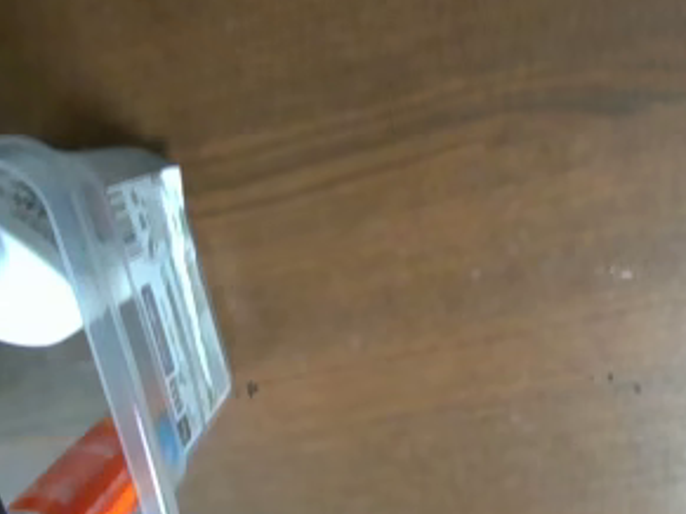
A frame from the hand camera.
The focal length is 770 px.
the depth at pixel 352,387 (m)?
It's 0.313 m away.

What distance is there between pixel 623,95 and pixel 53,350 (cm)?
approx 25.3 cm

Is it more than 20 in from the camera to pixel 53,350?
No.

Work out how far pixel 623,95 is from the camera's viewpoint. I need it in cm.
About 26.8 cm.

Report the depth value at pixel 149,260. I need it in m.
Around 0.256 m.

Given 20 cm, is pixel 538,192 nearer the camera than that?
No.

